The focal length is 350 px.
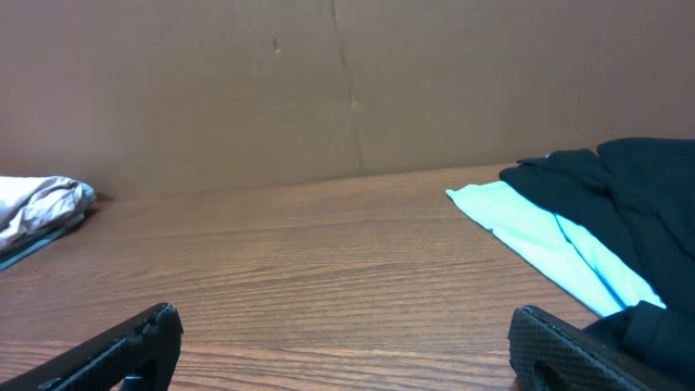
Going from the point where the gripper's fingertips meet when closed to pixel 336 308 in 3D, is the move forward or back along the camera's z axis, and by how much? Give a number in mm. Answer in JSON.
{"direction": "forward", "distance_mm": 263}

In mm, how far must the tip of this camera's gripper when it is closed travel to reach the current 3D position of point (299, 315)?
282

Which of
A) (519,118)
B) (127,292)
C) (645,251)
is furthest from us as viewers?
(519,118)

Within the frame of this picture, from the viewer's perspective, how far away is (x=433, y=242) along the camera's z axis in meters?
0.430

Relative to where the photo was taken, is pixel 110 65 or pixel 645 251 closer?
pixel 645 251

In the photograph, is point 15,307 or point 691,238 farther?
point 15,307

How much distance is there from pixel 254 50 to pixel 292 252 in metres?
0.329

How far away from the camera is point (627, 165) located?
472 millimetres

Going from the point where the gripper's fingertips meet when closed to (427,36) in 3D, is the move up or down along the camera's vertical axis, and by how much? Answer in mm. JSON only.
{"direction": "up", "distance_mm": 269}

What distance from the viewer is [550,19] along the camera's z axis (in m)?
0.490

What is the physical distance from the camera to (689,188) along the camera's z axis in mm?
403

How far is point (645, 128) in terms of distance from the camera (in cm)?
54.4

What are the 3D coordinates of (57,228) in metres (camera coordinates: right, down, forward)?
(-0.526, 0.063, 0.639)

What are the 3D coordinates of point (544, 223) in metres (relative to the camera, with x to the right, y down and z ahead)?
(0.233, 0.034, 0.408)

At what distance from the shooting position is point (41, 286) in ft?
1.641

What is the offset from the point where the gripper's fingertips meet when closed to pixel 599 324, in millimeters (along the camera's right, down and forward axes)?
(199, 67, 177)

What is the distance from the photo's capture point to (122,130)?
0.669m

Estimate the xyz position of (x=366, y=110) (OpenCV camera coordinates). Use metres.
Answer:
(0.037, -0.140, 0.590)

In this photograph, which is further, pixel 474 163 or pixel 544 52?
pixel 474 163

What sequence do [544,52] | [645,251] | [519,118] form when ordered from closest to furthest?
[645,251], [544,52], [519,118]

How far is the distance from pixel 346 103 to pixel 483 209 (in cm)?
27.6

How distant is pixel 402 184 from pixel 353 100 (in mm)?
161

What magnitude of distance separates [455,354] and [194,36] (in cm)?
57.5

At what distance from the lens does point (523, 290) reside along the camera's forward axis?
0.334 metres

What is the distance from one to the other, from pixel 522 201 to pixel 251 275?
0.362 meters

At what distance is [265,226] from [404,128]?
28.1 centimetres

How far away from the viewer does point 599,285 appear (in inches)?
12.38
